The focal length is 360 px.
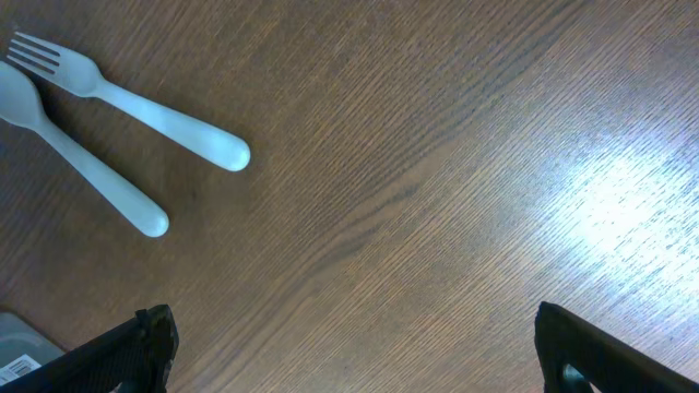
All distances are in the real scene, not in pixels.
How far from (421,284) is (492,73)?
0.464 ft

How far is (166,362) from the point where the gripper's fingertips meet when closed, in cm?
4.7

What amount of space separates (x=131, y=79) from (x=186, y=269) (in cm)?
13.3

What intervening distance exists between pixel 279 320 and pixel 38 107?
8.35 inches

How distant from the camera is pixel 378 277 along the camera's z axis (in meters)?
0.242

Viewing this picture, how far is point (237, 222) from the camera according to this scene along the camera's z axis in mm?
241

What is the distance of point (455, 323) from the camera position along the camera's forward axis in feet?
0.800

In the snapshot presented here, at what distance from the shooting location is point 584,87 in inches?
8.28

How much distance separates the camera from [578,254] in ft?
0.751

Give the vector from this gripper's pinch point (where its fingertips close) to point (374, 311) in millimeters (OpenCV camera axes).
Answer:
(19, 46, 151)

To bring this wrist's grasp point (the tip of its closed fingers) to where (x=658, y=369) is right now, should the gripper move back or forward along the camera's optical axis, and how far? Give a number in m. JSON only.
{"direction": "back", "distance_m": 0.033}

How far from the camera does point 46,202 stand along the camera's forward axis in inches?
9.80

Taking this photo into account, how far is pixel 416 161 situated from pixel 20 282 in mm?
303

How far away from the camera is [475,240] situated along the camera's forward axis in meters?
0.232

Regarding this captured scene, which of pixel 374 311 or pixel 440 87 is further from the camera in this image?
pixel 374 311

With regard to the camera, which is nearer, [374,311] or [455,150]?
[455,150]

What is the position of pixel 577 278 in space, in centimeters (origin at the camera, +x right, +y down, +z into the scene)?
(15.2, 5.5, 23.2)

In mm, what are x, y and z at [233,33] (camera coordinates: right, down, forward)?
(-70, -101, 219)

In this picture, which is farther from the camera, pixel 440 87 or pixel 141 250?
pixel 141 250

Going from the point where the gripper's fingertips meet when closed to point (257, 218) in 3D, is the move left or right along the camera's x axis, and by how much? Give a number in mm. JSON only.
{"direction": "left", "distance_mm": 60}

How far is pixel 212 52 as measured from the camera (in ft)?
0.729

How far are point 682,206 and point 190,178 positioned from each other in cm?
31.5

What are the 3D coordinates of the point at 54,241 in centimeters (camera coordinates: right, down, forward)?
(-21.2, 3.4, 25.4)

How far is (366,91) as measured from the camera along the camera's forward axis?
0.220 m
